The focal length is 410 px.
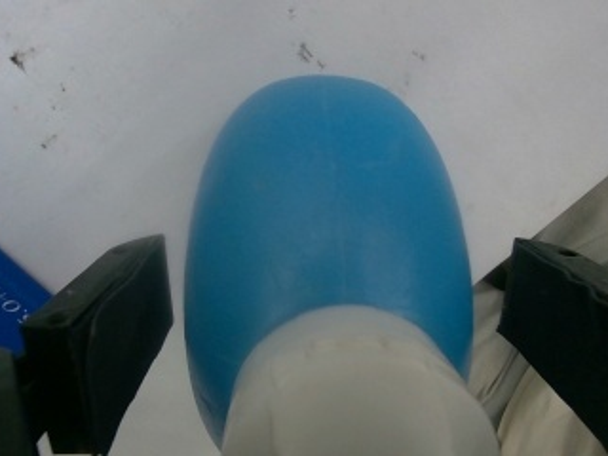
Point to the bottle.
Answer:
(329, 219)

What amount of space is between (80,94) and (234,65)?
8.0cm

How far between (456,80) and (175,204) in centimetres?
16.4

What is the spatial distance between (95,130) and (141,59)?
4.4cm

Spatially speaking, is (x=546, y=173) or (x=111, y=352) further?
(x=546, y=173)

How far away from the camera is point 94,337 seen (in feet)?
0.215

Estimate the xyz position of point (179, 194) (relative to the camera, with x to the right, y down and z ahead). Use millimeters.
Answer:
(-68, -18, 224)

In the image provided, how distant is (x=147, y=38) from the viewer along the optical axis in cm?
20.4

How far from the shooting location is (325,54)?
21.2 cm

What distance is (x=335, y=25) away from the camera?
0.209 m

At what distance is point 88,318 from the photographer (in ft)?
0.212

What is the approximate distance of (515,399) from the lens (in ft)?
1.223

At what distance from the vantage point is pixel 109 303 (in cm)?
7.1

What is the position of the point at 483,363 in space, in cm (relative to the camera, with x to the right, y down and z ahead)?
(16.9, 12.8, 39.0)

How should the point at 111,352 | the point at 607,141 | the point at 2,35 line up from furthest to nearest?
the point at 607,141 > the point at 2,35 > the point at 111,352

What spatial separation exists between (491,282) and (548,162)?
0.271 meters

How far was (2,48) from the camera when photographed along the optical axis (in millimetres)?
201
